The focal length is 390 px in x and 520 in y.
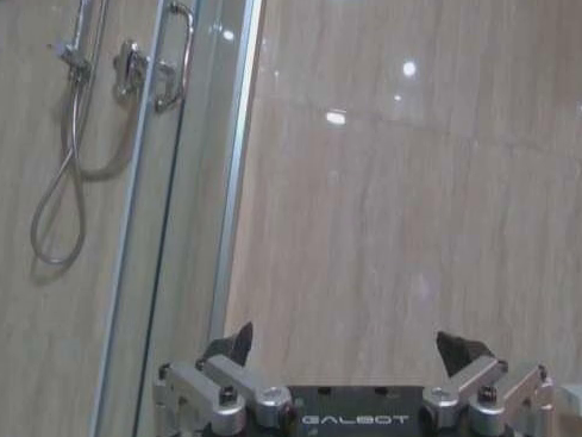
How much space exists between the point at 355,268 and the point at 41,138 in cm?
91.8

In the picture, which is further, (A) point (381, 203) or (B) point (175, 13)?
(A) point (381, 203)

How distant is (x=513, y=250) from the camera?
1.004 metres

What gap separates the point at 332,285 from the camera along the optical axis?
40.42 inches

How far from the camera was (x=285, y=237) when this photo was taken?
1057 millimetres

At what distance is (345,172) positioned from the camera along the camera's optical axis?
3.524 feet

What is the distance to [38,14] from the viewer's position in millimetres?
1206

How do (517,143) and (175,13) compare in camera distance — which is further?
(517,143)

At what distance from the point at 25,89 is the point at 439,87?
3.888 ft

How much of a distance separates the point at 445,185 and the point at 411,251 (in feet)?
0.579

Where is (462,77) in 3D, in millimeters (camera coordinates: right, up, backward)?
(498, 306, -1075)

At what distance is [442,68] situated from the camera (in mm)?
1083

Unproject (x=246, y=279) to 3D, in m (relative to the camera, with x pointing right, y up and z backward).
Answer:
(-0.116, -0.124, -1.045)

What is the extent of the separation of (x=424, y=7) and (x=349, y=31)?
0.756 ft

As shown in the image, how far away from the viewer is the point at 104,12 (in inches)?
45.86

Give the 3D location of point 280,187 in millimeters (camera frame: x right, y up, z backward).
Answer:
(-29, 62, -1081)

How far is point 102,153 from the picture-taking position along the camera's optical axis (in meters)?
1.134

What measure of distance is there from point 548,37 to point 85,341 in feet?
4.747

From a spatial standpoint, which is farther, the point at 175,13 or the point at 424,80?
the point at 424,80

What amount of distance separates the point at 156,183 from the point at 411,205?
675 mm

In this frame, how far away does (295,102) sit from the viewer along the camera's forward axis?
43.85 inches
